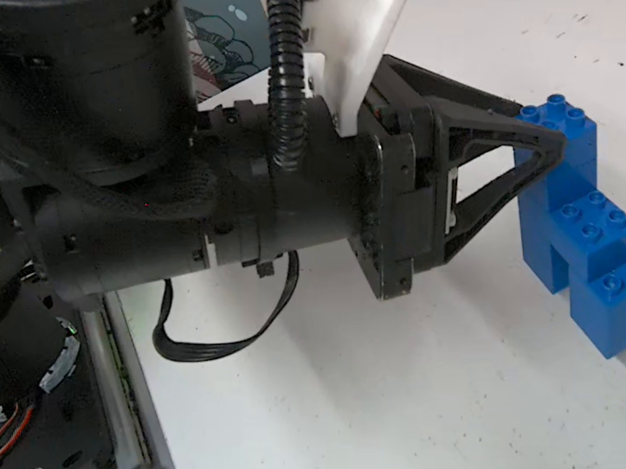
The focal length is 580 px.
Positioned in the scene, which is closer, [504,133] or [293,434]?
[504,133]

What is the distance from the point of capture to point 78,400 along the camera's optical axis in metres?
0.428

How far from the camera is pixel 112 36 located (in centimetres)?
16.2

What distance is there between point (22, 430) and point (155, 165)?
285mm

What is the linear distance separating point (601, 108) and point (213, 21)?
0.465m

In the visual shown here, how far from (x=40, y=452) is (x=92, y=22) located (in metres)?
0.317

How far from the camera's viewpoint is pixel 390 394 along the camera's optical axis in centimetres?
35.0

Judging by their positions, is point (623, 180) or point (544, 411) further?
point (623, 180)

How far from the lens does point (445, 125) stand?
210 millimetres

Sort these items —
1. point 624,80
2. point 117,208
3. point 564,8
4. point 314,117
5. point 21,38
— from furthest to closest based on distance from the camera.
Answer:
point 564,8 > point 624,80 > point 314,117 > point 117,208 > point 21,38

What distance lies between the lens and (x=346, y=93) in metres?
0.216

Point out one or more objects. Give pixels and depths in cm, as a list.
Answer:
- structure (610,271): 26.5 cm

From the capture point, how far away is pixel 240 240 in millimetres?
228

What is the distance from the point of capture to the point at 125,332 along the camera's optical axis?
0.473 metres

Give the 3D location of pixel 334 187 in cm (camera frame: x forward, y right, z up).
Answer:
(22.6, 1.0, 1.7)

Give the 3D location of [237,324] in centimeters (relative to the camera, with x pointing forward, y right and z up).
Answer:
(43.4, -4.5, -5.4)

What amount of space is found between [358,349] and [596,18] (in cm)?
40.8

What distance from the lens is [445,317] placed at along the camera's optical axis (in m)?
0.368
